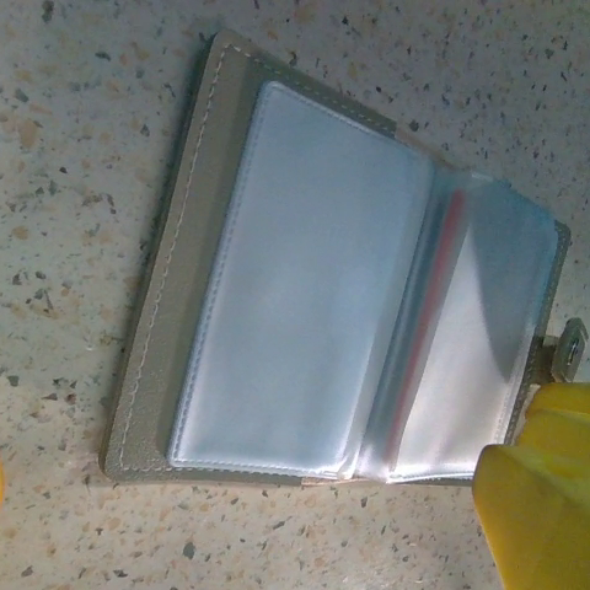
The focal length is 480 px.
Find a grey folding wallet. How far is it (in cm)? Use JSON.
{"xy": [344, 306], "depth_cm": 13.0}
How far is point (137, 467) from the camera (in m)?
0.116
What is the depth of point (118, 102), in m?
0.103
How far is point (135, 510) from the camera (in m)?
0.119
